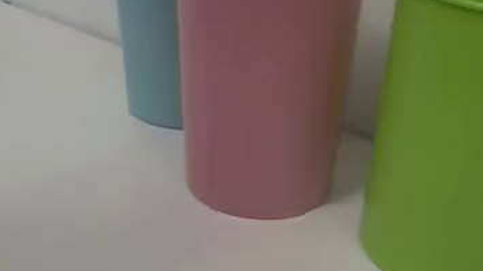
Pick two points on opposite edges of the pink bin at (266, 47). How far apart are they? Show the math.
Real size ≈ 14.3 cm
Opposite edges: (181, 64), (345, 86)
Apparent size = √((345 − 181)² + (86 − 64)²) = 165 px
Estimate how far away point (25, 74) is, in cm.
75.2
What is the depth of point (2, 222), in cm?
46.8
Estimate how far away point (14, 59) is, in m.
0.794
